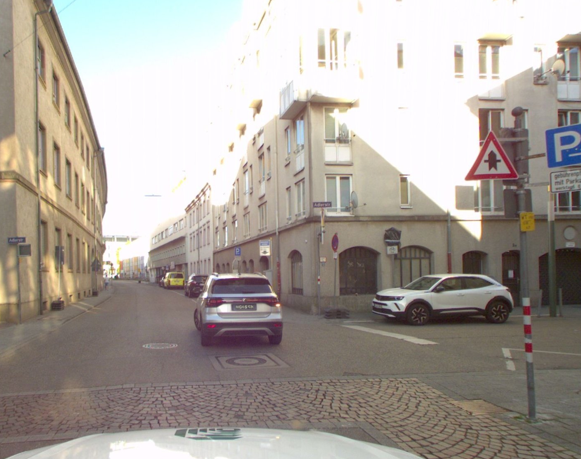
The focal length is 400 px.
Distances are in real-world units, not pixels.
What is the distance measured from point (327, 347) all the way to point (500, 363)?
283 centimetres

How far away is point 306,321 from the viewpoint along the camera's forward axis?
1376 cm

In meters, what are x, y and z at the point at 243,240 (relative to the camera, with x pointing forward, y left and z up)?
(25.31, 3.08, -0.71)

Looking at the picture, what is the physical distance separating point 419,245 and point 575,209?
8.31 m

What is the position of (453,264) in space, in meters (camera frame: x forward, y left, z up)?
(17.50, -6.12, -1.44)

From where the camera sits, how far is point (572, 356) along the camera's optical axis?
27.5 ft

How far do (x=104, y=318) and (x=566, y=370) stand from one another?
12.9 metres

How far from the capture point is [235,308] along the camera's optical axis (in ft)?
26.1

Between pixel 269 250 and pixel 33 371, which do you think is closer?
pixel 33 371

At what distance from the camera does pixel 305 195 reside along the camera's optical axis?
53.9 feet

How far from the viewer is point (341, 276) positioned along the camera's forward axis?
54.5 feet

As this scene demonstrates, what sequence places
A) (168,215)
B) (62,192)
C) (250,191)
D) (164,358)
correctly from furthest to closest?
(168,215) > (250,191) > (62,192) > (164,358)

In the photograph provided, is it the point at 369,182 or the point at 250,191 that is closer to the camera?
the point at 369,182

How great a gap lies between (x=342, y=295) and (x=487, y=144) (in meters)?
11.6

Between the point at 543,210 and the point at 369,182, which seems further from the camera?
the point at 543,210

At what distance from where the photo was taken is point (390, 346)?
8.61 m

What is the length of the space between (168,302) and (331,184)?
11.6m

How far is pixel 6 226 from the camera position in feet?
40.4

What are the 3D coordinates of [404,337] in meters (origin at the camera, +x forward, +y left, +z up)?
(9.98, -2.54, -2.52)

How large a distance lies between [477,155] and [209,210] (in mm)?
34470

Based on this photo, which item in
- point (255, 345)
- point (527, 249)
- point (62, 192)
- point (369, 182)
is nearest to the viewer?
point (255, 345)

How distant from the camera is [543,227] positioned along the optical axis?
18876mm

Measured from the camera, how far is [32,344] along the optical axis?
27.6ft
